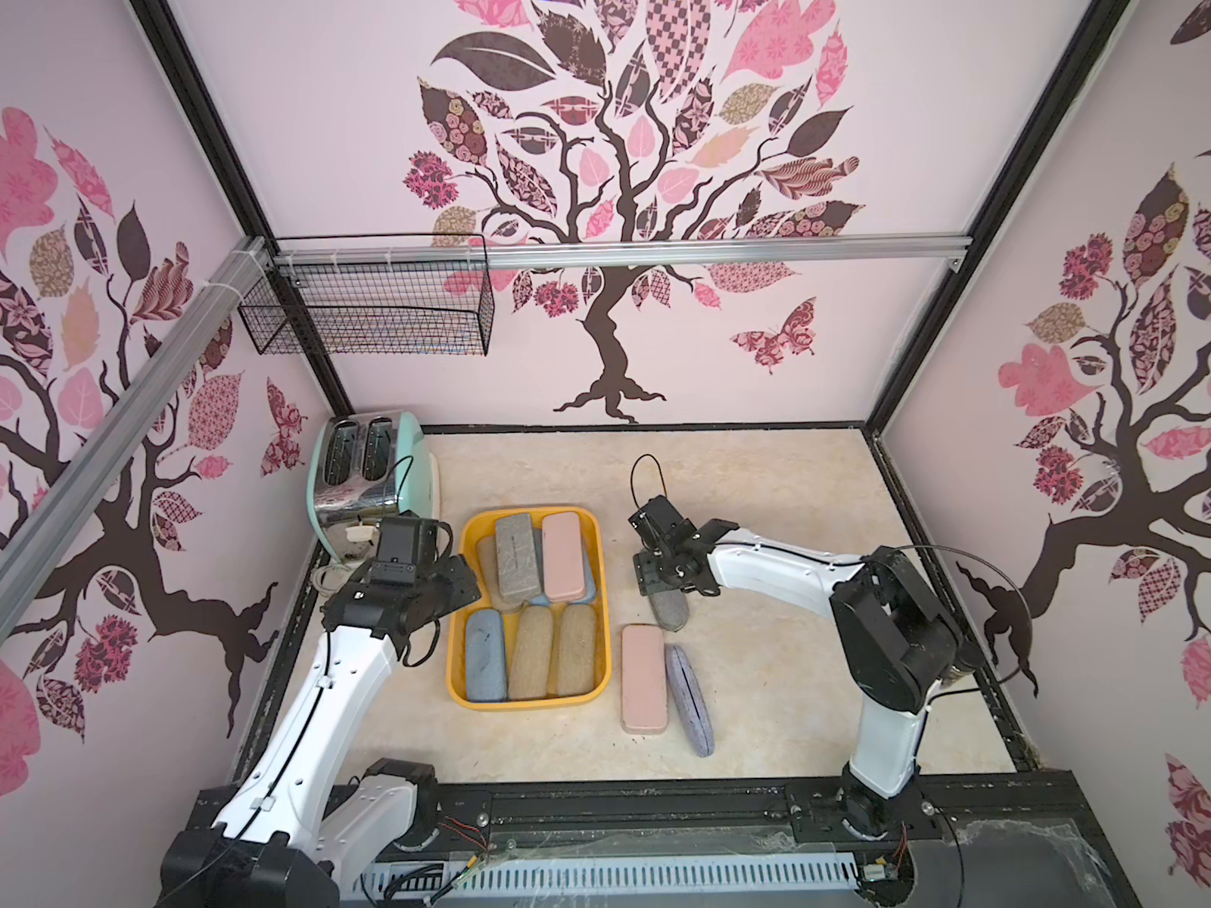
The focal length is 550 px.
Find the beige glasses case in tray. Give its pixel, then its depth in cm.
(574, 651), 86.8 cm
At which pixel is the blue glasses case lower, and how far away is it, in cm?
(540, 600), 92.0 cm
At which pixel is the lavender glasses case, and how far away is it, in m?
(686, 688), 0.812 m
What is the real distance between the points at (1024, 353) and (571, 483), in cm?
79.9
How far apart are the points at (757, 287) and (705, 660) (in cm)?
68.5
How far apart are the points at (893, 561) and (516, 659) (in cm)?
56.7
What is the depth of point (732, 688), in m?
0.874
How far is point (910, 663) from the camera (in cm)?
49.2
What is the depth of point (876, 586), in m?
0.550
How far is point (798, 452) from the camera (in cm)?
119.2
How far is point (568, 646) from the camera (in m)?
0.874
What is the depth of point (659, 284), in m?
1.029
